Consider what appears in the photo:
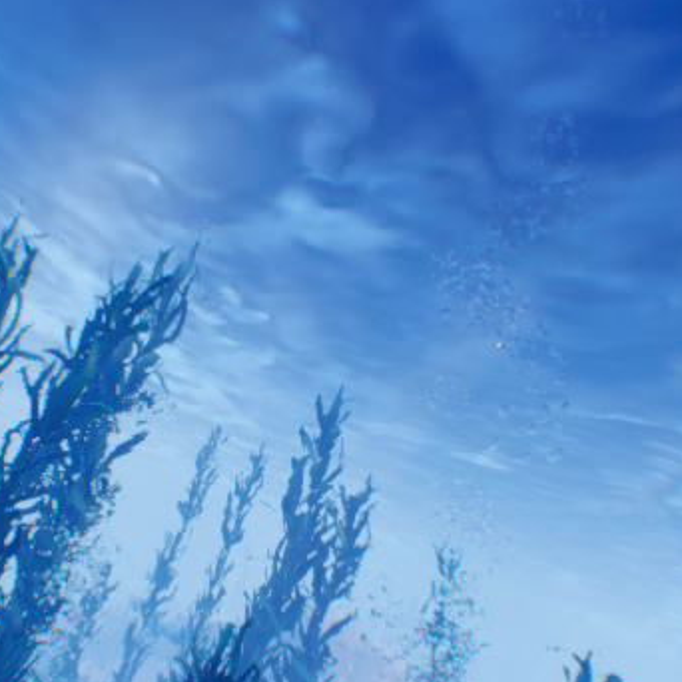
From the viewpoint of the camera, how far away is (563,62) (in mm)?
8820

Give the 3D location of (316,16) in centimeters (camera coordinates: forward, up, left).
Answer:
(920, 418, 42)

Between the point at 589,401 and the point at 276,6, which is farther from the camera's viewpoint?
the point at 589,401

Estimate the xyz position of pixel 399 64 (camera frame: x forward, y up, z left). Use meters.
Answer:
(9.51, 3.64, -0.70)

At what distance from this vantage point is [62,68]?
11.6 meters

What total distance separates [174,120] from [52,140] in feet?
11.8

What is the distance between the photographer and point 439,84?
962cm

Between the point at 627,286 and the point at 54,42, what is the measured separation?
1075cm

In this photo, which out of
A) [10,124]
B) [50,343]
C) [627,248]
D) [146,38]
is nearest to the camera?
[146,38]

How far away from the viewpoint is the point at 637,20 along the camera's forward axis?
320 inches

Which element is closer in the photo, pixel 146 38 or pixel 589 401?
pixel 146 38

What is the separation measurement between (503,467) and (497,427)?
434 cm

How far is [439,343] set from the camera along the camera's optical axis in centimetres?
1682

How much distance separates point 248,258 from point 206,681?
1165 cm

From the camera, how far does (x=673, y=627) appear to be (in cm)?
4624

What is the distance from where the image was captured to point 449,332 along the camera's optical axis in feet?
52.7

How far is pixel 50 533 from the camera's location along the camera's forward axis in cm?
758

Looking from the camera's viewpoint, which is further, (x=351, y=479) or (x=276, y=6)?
(x=351, y=479)

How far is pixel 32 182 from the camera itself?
1566 cm

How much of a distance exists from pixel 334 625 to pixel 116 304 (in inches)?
257

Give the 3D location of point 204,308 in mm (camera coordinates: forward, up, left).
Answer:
(19574, 920, 4284)

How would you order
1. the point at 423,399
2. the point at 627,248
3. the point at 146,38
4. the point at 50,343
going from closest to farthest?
the point at 146,38, the point at 627,248, the point at 423,399, the point at 50,343

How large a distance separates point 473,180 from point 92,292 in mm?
14804
